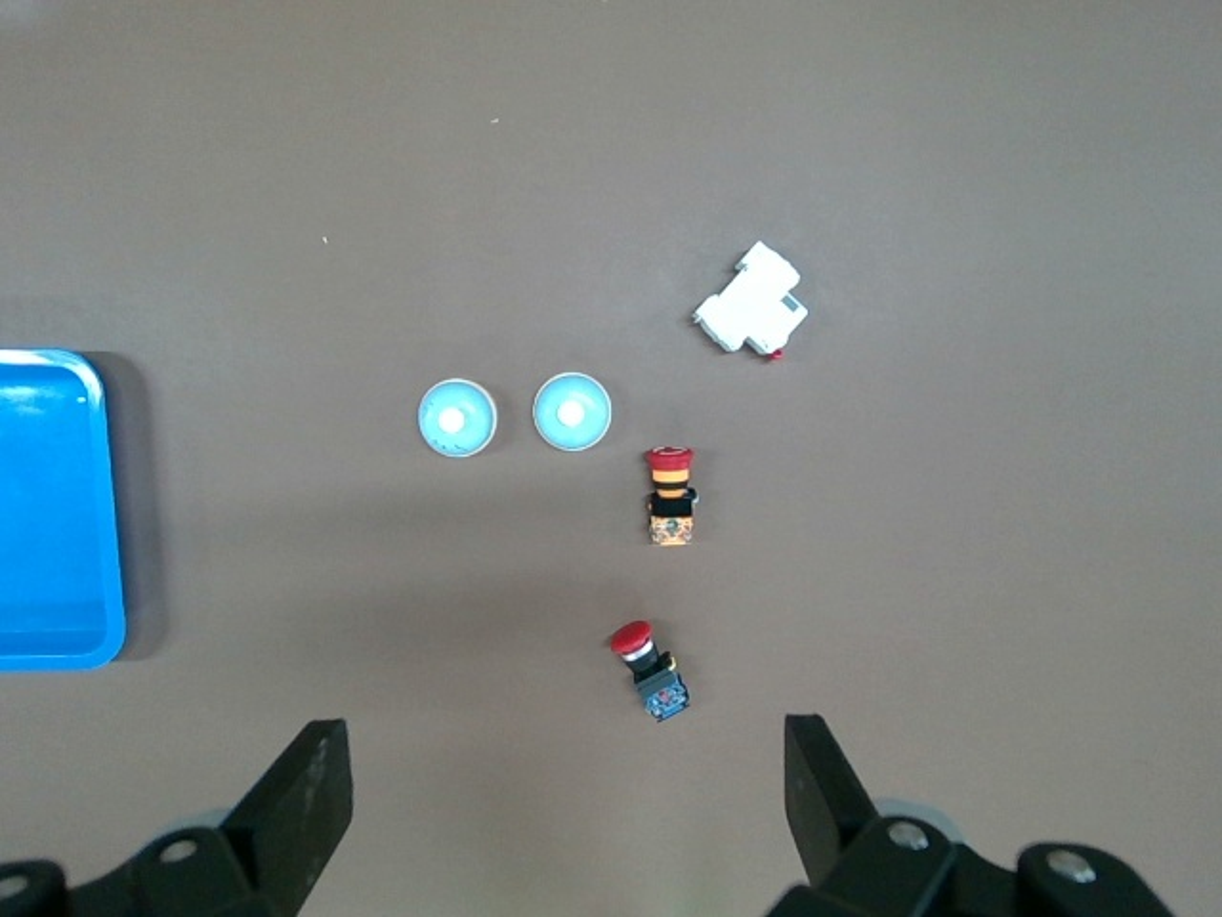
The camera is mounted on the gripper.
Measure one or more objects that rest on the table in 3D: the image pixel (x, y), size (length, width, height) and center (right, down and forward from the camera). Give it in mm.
- light blue cup: [457, 417]; [61, 55, 40]; [-120, -33, 595] mm
- light blue cup: [571, 411]; [57, 57, 34]; [-30, -39, 597] mm
- toy figure: [663, 694]; [81, 39, 31]; [35, 175, 621] mm

